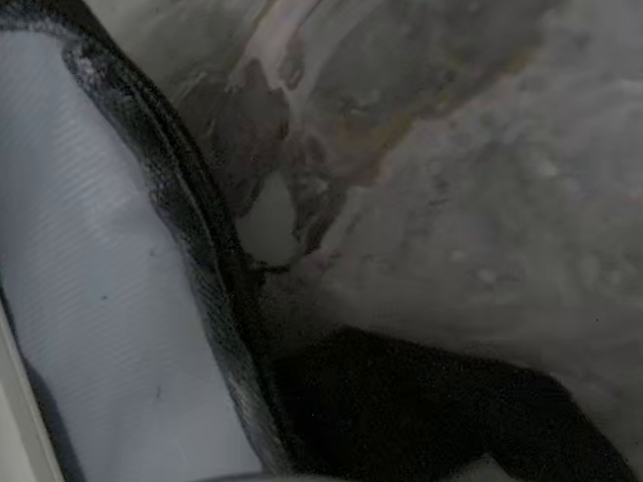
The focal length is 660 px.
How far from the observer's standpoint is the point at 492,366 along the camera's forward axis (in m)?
0.12

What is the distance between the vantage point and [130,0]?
0.17 m

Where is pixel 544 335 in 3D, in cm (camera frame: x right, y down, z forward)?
(4.0, 1.7, 12.1)

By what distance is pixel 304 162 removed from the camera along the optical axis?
0.15 meters

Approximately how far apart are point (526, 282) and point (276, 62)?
0.07 meters

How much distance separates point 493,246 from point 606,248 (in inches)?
0.76

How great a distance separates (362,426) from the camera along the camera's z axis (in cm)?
14.0

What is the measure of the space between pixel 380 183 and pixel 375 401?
42mm

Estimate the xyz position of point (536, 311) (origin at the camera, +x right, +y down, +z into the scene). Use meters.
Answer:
(0.038, 0.013, 0.122)

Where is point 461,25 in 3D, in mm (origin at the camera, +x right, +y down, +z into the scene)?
(25, -35, 128)

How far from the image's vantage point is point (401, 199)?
135 millimetres

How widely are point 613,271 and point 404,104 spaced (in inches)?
1.89

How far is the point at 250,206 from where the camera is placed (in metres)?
0.16

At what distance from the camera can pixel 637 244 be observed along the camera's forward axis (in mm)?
113

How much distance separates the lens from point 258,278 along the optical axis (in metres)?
0.15

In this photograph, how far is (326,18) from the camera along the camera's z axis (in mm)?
143

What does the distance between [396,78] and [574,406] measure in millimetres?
66
